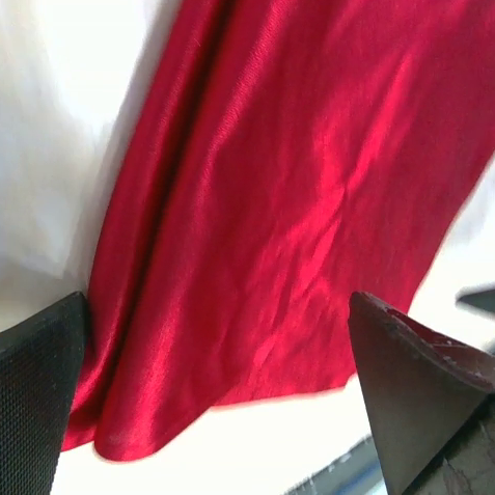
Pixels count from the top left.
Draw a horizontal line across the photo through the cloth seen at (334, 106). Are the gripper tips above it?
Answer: no
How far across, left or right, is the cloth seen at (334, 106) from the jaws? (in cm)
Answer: 4.7cm right
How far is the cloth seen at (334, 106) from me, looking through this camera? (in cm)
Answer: 18.0cm
